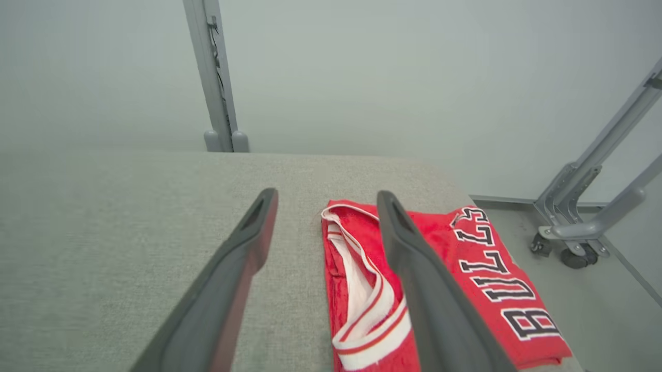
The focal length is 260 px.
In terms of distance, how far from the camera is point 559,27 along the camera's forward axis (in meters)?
0.49

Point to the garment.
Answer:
[481,268]

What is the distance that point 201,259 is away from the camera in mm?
236

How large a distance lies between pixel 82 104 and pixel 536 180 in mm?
1248

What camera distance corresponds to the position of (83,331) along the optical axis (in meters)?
0.18

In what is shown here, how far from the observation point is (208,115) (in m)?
0.62

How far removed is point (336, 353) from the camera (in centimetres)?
18.6

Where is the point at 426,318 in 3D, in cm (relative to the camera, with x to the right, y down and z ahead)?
(2.4, 3.4, 6.3)

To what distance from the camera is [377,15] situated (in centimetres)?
49.4

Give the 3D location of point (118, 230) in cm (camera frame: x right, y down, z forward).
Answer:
(-21.5, 5.0, 25.1)

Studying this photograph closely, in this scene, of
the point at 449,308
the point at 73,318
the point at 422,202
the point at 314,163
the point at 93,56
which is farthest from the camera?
the point at 93,56

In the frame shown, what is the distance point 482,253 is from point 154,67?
69.3 centimetres

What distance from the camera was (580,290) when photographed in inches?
25.18

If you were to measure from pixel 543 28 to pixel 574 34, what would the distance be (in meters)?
0.07

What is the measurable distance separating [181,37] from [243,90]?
0.502 feet

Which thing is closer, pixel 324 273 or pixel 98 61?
pixel 324 273

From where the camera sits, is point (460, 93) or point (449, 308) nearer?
point (449, 308)

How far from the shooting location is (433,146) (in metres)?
0.68
